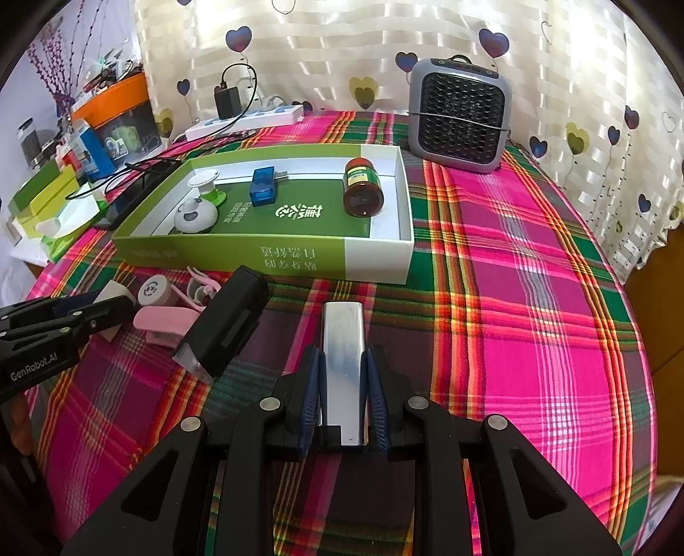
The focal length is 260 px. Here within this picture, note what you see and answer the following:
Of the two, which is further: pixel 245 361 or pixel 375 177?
pixel 375 177

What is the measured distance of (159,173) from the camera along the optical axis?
300 millimetres

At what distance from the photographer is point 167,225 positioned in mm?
217

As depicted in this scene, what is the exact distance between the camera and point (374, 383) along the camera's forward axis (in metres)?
0.096

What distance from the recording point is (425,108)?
226 mm

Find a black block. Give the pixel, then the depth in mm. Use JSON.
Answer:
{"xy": [225, 327], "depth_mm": 119}

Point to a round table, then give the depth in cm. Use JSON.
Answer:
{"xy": [534, 299], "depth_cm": 14.7}

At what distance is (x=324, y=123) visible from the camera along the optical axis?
0.402m

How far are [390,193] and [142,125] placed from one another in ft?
1.957

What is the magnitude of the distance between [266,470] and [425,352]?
10.1cm

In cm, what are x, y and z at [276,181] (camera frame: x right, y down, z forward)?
(-6.5, -10.8, 24.9)

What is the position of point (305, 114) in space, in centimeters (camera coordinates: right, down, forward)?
(-7.2, -35.2, 45.4)

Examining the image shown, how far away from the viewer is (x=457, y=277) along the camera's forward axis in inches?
6.39

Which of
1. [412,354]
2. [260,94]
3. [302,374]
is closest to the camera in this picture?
[302,374]

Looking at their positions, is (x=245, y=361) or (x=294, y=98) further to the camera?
(x=294, y=98)

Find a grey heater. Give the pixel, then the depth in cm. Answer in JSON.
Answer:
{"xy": [460, 115], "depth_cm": 21.7}

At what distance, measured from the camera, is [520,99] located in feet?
1.045

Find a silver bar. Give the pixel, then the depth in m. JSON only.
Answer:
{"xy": [344, 367], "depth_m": 0.119}

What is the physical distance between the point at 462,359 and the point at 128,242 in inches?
9.87

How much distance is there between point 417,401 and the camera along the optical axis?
78 mm

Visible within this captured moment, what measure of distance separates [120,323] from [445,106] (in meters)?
0.351
